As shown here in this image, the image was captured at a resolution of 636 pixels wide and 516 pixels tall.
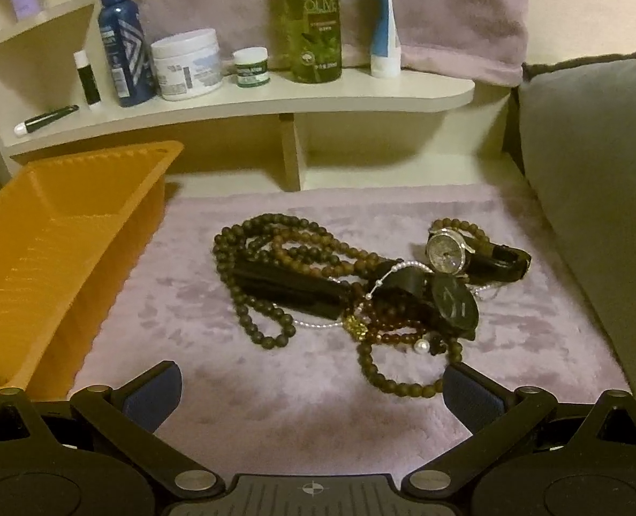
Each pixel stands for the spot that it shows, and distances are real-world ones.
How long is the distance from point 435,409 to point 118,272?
0.824ft

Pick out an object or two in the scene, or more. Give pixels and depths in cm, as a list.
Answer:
- white jar (188,66): 32.5 cm
- blue bottle (121,44): 31.4 cm
- grey cushion (635,221): 20.4 cm
- cream shelf (260,98): 32.9 cm
- tube (386,17): 30.5 cm
- mauve cloth (358,213): 35.5 cm

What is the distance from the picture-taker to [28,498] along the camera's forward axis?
4.0 centimetres

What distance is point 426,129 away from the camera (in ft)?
1.398

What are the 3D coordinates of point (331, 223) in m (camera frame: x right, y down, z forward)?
(0.012, -0.030, 0.347)

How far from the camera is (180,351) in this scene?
0.836 ft

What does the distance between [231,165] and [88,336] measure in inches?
10.45

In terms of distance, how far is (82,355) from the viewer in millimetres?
244

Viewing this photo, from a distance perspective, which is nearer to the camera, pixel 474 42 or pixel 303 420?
pixel 303 420

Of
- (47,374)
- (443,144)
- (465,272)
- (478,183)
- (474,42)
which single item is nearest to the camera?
(47,374)

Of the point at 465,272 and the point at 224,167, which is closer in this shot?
the point at 465,272

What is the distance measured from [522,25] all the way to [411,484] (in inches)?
16.77

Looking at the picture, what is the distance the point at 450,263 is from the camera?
27.5 cm

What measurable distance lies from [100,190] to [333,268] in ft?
0.848

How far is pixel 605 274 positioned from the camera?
23.5cm

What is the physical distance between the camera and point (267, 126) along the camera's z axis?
16.92 inches

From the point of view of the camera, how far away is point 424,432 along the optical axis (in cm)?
20.4

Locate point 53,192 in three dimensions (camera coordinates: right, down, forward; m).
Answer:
(-0.298, -0.076, 0.376)
